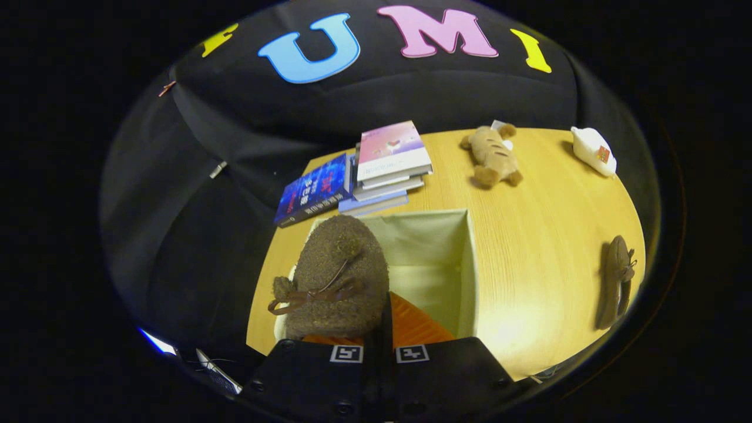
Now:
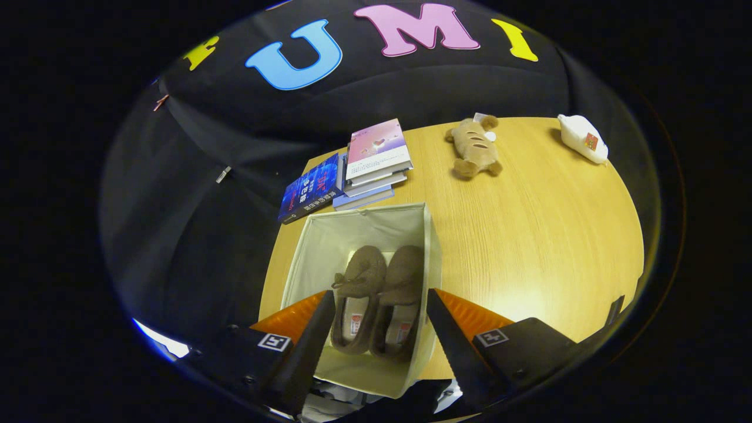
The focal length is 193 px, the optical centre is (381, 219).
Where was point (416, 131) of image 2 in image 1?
[429, 137]
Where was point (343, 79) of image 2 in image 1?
[358, 76]
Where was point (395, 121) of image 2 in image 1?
[409, 123]
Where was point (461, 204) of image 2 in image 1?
[481, 213]
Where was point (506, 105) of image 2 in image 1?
[520, 115]
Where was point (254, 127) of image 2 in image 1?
[256, 121]
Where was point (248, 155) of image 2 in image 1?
[246, 151]
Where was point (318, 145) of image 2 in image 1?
[321, 145]
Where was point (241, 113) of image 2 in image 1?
[244, 105]
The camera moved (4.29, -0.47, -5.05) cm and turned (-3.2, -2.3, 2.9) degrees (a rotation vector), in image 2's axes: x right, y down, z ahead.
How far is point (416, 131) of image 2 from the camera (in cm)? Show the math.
Same point in image 1: (429, 137)
Lens distortion: too large to triangulate
Depth by eye ≈ 63.0 cm
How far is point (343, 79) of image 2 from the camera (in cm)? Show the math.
Same point in image 1: (358, 76)
Lens distortion: too large to triangulate
Depth by eye ≈ 47.3 cm
